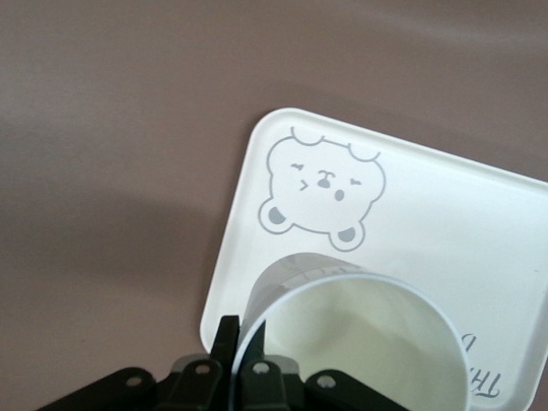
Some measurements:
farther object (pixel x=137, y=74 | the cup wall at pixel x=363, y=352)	pixel x=137, y=74
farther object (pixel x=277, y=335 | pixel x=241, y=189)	pixel x=241, y=189
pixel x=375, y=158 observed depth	13.1 in
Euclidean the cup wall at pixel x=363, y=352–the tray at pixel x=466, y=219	8.2 in
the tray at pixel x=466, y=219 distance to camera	13.6 in
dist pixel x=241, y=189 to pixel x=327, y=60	5.0 in
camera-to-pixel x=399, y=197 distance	13.3 in
